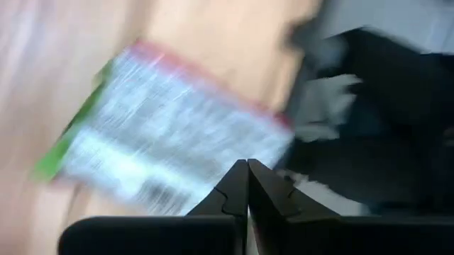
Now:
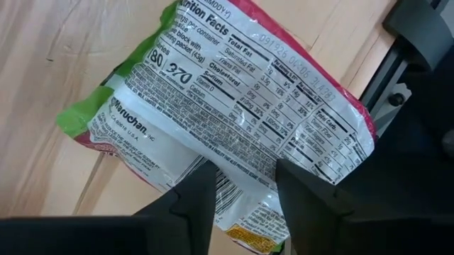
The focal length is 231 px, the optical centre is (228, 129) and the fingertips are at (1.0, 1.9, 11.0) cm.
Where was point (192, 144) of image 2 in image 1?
[146, 160]
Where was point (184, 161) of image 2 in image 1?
[142, 173]
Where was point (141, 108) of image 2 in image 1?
[101, 141]
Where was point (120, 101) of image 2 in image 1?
[83, 139]
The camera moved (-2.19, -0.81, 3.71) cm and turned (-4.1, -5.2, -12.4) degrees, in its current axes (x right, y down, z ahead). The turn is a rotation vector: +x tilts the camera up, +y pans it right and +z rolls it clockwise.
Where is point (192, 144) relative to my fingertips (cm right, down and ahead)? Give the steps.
Same point in image 1: (146, 160)
Lens distortion: small
With the camera's turn undone = (146, 160) rotated by (4.1, 5.2, 12.4) degrees = (166, 127)
Disparity in x = 166 - 192 = -26 px
Pixels from centre = 166 - 228 = -62 px
Depth = (focal length * move right - pixels from centre * move ahead) / disparity = (231 * (-2.19) - (-62) * 3.71) / (-26) = (-505.89 - (-230.02)) / (-26) = -275.87 / (-26) = 10.6 cm
Right of the camera = (x - centre x) * depth / focal length = (192 - 228) * 10.6 / 231 = -1.7 cm
Down from the camera = (y - centre y) * depth / focal length = (144 - 129) * 10.6 / 231 = 0.7 cm
From the fingertips = (right, down, depth) - fingertips = (-1.7, 0.7, 10.6) - (1.0, 1.9, 11.0) = (-2.7, -1.2, -0.4) cm
Between the fingers? maybe
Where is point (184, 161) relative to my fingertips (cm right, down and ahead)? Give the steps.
Same point in image 1: (142, 173)
Lens distortion: small
With the camera's turn undone = (142, 173) rotated by (4.1, 5.2, 12.4) degrees = (160, 139)
Disparity in x = 160 - 184 = -24 px
Pixels from centre = 160 - 228 = -68 px
Depth = (focal length * move right - pixels from centre * move ahead) / disparity = (231 * (-2.19) - (-68) * 3.71) / (-24) = (-505.89 - (-252.28)) / (-24) = -253.61 / (-24) = 10.6 cm
Right of the camera = (x - centre x) * depth / focal length = (184 - 228) * 10.6 / 231 = -2.0 cm
Down from the camera = (y - centre y) * depth / focal length = (161 - 129) * 10.6 / 231 = 1.5 cm
From the fingertips = (right, down, depth) - fingertips = (-2.0, 1.5, 10.6) - (1.0, 1.9, 11.0) = (-3.0, -0.4, -0.4) cm
Between the fingers? maybe
